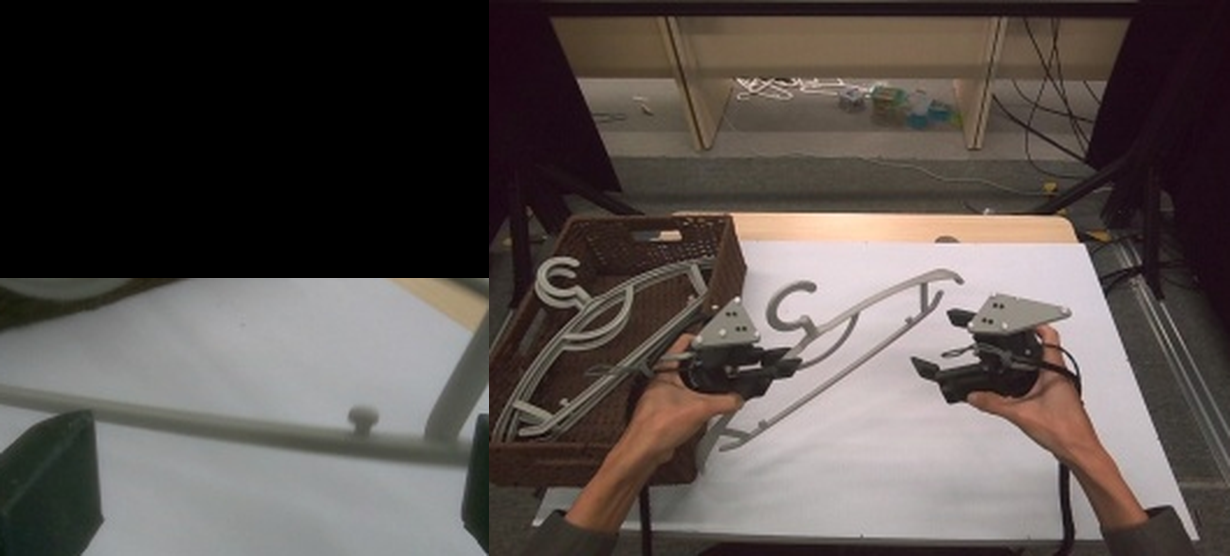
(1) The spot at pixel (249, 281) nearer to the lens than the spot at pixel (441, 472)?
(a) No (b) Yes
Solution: (a) No
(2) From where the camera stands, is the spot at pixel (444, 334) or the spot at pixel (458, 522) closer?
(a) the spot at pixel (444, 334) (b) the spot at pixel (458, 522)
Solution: (b) the spot at pixel (458, 522)
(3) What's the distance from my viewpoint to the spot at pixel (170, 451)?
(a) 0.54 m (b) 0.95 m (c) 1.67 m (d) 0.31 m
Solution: (d) 0.31 m
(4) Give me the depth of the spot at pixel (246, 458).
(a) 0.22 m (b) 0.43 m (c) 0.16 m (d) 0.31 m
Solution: (d) 0.31 m
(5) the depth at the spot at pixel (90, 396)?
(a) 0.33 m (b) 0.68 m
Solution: (a) 0.33 m
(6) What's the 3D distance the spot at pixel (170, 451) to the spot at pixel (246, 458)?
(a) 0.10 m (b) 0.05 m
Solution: (b) 0.05 m
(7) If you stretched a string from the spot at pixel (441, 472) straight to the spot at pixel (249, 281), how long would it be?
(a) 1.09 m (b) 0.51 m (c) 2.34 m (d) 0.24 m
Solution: (d) 0.24 m
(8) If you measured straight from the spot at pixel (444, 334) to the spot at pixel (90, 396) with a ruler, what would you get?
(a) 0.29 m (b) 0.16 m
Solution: (a) 0.29 m
